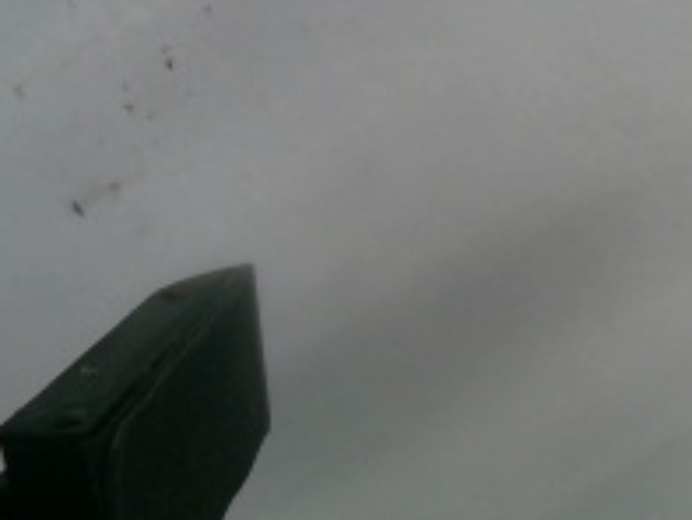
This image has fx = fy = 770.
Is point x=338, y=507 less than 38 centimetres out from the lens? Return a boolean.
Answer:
true
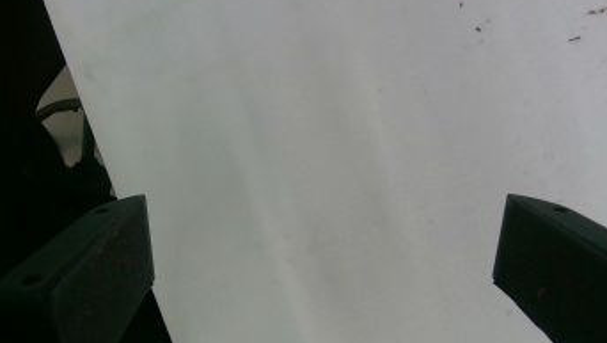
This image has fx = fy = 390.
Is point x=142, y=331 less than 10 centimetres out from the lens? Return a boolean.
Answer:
false
